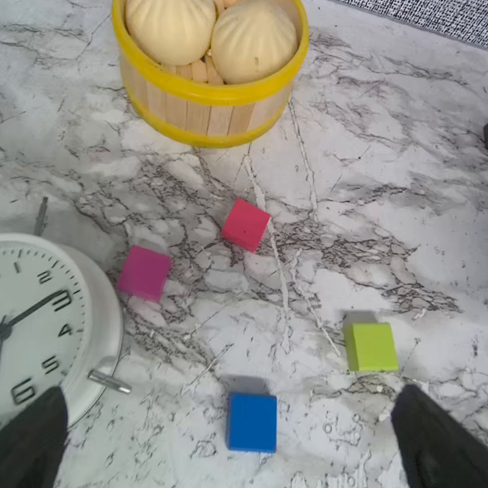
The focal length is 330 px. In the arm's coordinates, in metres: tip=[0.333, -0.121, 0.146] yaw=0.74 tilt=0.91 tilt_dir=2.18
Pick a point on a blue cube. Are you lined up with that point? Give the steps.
Blue cube: at (251, 422)
Spot straight below the gripper: (191, 392)
Error right in the picture ≈ 0.037 m
Error up in the picture ≈ -0.016 m
Picture right, in the arm's axes = (cos(yaw), sin(yaw)) = (cos(0.74), sin(0.74)) = (0.738, 0.674)
Picture up, in the arm's axes = (-sin(yaw), cos(yaw)) = (-0.674, 0.738)
Move = error right * picture right + error up * picture up = 0.037 * (0.738, 0.674) + (-0.016) * (-0.674, 0.738) = (0.038, 0.013) m
New position = tip + move = (0.333, -0.121) + (0.038, 0.013) = (0.371, -0.108) m
Distance to move = sqrt(0.038^2 + 0.013^2) = 0.040 m
Lined up (within 0.02 m)? 0.040 >= 0.02, so no
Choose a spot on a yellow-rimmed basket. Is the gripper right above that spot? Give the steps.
Yellow-rimmed basket: at (203, 88)
Spot straight below the gripper: (191, 392)
Error right in the picture ≈ -0.003 m
Error up in the picture ≈ 0.185 m
Picture right, in the arm's axes = (cos(yaw), sin(yaw)) = (cos(0.74), sin(0.74)) = (0.738, 0.674)
Picture up, in the arm's axes = (-sin(yaw), cos(yaw)) = (-0.674, 0.738)
Move = error right * picture right + error up * picture up = -0.003 * (0.738, 0.674) + 0.185 * (-0.674, 0.738) = (-0.127, 0.135) m
New position = tip + move = (0.333, -0.121) + (-0.127, 0.135) = (0.206, 0.014) m
Distance to move = sqrt((-0.127)^2 + 0.135^2) = 0.185 m
Lined up (within 0.02 m)? 0.185 >= 0.02, so no
